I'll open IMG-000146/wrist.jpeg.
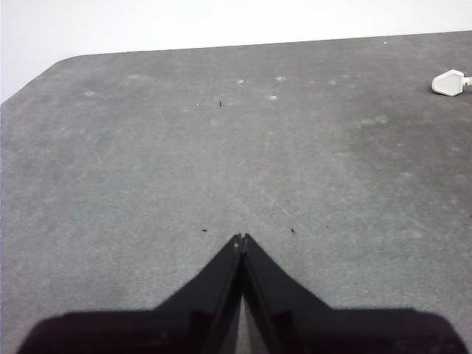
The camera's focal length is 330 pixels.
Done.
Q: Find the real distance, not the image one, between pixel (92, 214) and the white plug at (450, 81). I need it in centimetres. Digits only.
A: 45.5
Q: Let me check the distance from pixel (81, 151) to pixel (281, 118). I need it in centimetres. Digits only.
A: 24.1
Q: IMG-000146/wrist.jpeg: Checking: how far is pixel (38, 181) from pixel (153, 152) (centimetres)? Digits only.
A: 11.8
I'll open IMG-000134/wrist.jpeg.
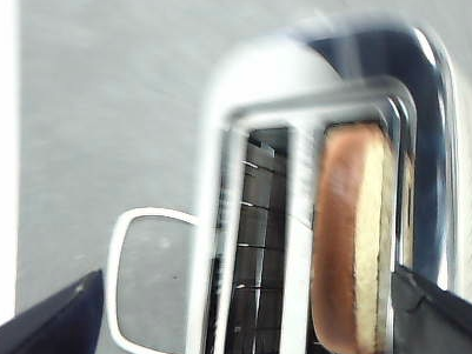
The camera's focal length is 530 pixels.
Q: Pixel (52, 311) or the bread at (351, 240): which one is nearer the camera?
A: pixel (52, 311)
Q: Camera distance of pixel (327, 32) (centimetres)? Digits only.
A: 30.5
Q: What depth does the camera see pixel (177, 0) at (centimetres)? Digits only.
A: 64.5
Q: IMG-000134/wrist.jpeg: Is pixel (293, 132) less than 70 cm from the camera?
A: Yes
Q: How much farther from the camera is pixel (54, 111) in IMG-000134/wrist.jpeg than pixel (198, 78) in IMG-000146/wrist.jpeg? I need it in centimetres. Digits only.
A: 19.1
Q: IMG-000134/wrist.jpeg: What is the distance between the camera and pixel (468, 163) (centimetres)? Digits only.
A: 27.5
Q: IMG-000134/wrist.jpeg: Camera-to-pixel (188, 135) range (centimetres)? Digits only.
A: 59.7
